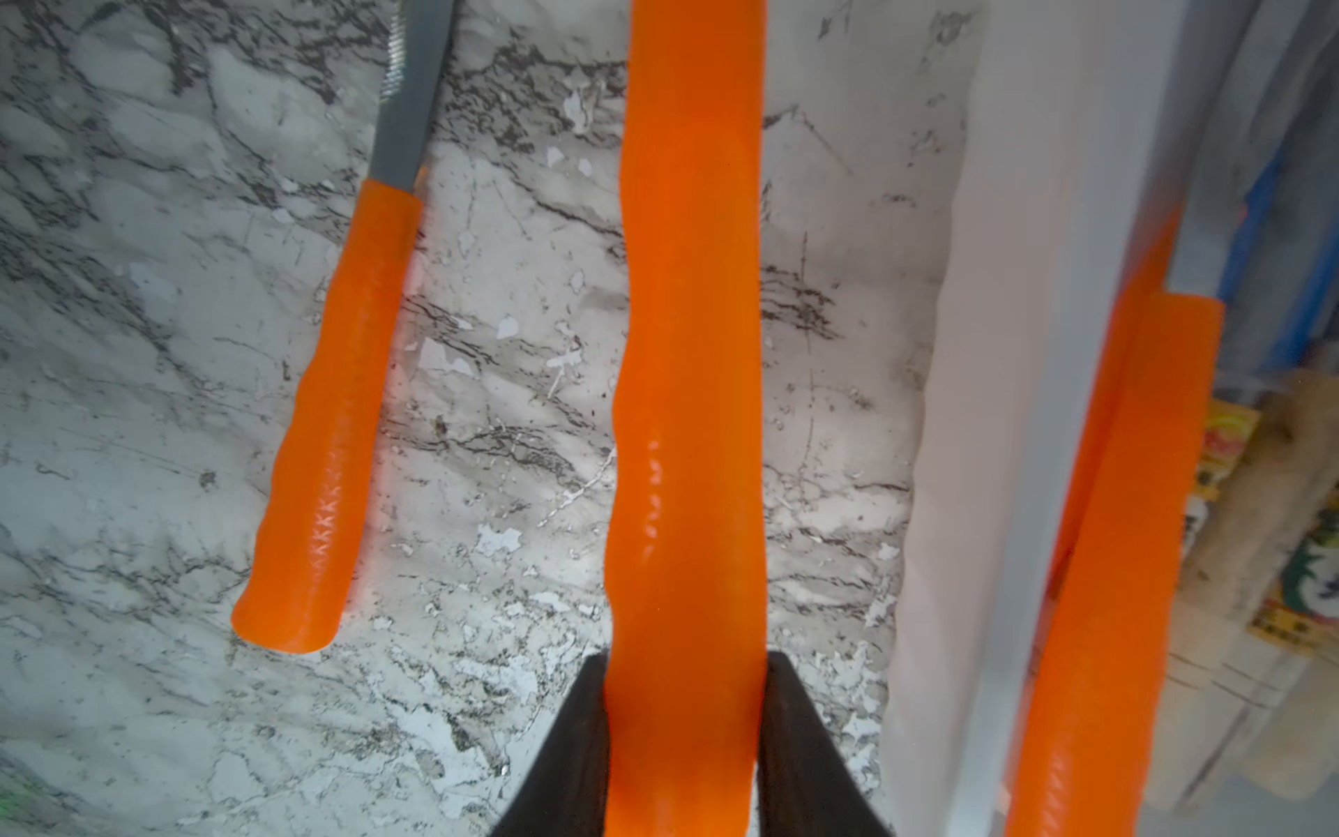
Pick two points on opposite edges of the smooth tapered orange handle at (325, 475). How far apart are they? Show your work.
Actual size ≈ 14.3 cm
Edge pixels: (277, 650), (404, 192)
Size in the image = √((404 − 277)² + (650 − 192)²) = 475 px
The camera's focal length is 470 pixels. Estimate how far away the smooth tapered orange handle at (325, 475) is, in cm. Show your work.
Distance = focal length × actual size ÷ size in the image = 470 × 14.3 ÷ 475 = 14.1 cm
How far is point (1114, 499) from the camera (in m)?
0.116
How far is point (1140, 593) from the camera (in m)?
0.116
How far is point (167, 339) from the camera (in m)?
0.148
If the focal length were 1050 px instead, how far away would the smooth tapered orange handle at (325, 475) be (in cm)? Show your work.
Distance = focal length × actual size ÷ size in the image = 1050 × 14.3 ÷ 475 = 31.6 cm
